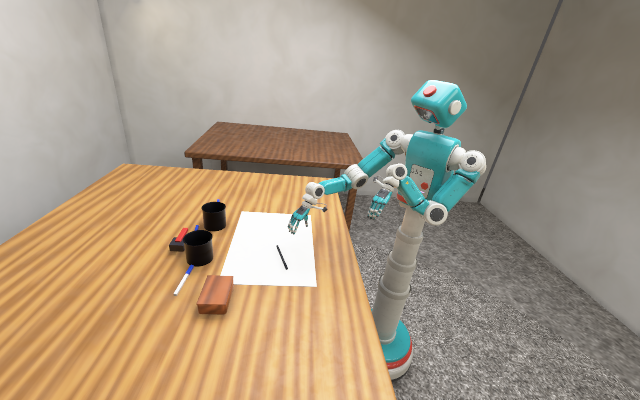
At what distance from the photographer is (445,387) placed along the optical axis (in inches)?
61.06

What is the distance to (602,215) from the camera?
2.296 m

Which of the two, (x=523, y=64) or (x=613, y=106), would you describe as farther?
(x=523, y=64)

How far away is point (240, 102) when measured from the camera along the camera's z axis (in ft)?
9.769

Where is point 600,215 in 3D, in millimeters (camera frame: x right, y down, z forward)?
(2259, 125, 2311)

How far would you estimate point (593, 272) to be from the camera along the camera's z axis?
2.336m

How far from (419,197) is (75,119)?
2766 millimetres

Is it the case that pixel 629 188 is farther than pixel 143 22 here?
No

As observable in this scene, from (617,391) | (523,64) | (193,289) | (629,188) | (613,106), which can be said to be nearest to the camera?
(193,289)

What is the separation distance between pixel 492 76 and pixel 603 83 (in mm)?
918

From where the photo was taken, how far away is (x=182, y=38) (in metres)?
2.678

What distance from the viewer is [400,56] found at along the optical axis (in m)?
2.883

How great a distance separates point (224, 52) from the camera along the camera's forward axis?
2756 mm

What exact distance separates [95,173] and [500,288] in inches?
143.49

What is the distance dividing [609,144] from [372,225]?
2012 millimetres

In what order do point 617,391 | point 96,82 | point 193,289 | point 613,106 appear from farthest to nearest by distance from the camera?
point 96,82 > point 613,106 > point 617,391 > point 193,289

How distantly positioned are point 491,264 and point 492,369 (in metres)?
1.135

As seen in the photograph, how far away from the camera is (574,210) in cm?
252.2

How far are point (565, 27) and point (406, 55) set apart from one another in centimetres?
147.4

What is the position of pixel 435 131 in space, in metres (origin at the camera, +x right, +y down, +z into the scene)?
(0.430, -0.255, 1.069)

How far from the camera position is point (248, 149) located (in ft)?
7.587

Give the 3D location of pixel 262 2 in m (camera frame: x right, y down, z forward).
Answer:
(-0.520, -1.785, 2.594)

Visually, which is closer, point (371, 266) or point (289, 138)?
point (371, 266)
